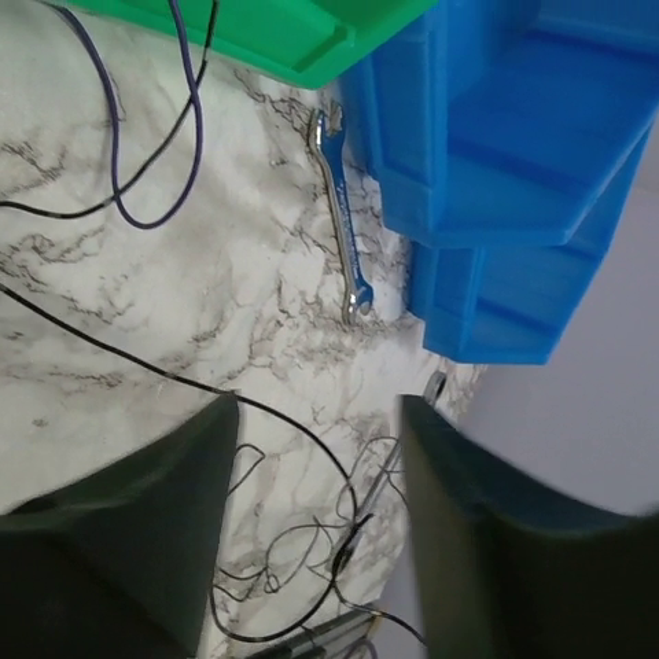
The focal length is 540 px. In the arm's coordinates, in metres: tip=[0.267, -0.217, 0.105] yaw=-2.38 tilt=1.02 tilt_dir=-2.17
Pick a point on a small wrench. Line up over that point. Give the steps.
Small wrench: at (327, 136)
Going straight down, the gripper lands at: (105, 301)
Gap right in the image ~ 0.128 m
Gap up in the image ~ 0.021 m
Image right, in the arm's axes = (cos(yaw), sin(yaw)) = (cos(-2.38), sin(-2.38)) = (-0.724, -0.690)
Image up, in the arm's axes = (-sin(yaw), cos(yaw)) = (0.690, -0.724)
Move = gap right * image right + gap up * image up = 0.128 * (-0.724, -0.690) + 0.021 * (0.690, -0.724) = (-0.078, -0.104) m
New position = tip + move = (0.267, -0.217) + (-0.078, -0.104) = (0.189, -0.321) m
Distance to move = sqrt((-0.078)**2 + (-0.104)**2) = 0.130 m
Lined up to begin with (within 0.02 m)? 0.130 >= 0.02, so no
